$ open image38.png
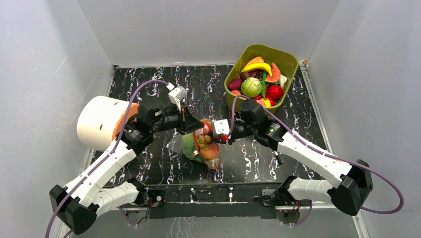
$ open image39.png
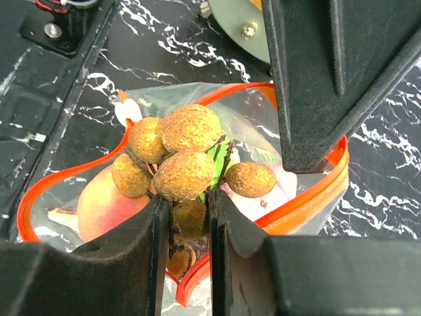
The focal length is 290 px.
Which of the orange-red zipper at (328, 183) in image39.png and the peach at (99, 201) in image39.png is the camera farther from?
peach
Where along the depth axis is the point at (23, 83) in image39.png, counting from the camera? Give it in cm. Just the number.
34
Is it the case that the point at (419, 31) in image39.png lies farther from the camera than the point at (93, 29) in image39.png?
Nope
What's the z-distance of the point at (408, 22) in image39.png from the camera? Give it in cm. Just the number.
10
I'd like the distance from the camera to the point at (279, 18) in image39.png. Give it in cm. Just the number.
11
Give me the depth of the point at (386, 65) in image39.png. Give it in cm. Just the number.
10
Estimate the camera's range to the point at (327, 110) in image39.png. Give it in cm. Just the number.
11
